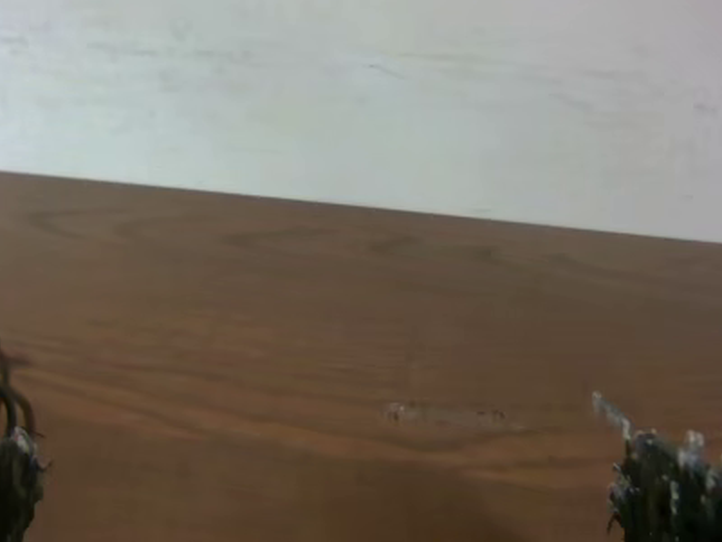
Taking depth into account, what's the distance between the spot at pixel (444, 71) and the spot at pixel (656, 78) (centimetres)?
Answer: 18.9 cm.
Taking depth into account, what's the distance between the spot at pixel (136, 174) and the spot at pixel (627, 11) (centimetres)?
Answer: 49.7 cm.
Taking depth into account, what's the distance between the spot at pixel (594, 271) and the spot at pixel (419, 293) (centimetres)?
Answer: 17.4 cm.
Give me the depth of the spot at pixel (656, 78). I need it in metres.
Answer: 0.554 m.
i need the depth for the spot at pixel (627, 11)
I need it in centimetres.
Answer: 52.9 cm.
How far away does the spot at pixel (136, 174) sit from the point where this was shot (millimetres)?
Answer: 622 mm.
